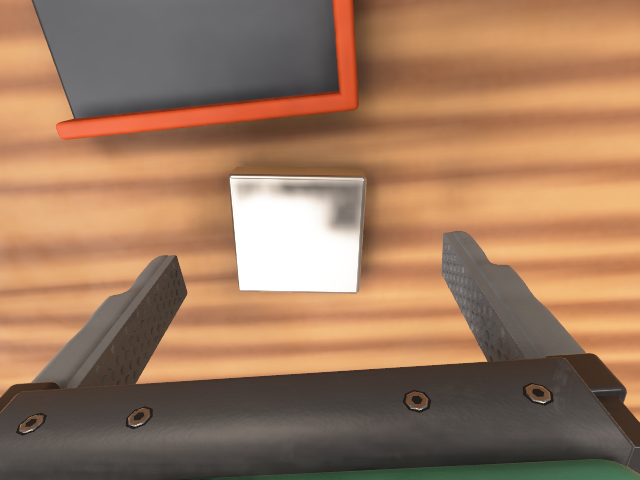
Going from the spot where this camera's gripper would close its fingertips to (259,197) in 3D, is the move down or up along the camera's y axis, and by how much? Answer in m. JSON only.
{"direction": "up", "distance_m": 0.029}

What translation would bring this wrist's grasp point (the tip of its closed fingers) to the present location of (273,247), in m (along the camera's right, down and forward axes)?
(-0.017, -0.007, 0.015)

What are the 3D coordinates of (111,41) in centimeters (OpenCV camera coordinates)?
(-8.2, -7.8, 15.2)

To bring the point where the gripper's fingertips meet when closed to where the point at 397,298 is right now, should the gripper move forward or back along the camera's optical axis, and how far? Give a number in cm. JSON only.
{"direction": "forward", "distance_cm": 4.3}

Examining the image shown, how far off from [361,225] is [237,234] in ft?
0.186

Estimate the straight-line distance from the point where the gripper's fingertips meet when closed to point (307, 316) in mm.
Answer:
59

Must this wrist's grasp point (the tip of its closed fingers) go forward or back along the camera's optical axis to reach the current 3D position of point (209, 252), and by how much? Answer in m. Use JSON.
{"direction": "forward", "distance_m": 0.033}

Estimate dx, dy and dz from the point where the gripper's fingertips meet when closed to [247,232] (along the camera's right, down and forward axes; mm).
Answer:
(-29, -14, 12)

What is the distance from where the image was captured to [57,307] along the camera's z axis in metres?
0.215

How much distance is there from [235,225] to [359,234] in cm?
5.6

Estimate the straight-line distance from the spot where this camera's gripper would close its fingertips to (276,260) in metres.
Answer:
0.024

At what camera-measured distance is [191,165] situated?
0.178 meters

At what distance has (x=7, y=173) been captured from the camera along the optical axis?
18.2 centimetres

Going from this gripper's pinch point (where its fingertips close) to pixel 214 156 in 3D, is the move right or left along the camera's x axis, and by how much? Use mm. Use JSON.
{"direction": "left", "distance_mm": 44}

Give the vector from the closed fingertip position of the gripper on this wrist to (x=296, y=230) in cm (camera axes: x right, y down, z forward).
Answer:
(-0.6, -1.5, 1.1)

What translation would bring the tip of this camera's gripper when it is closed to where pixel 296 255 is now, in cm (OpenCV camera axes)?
(-0.7, -0.3, 1.6)

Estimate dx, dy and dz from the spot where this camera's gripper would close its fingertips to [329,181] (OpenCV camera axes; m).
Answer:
(0.008, -0.035, 0.001)

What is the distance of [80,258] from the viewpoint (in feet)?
0.659

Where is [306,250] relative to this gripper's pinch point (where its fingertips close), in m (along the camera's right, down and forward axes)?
(-0.002, -0.005, 0.015)

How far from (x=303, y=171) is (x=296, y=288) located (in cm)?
5.7
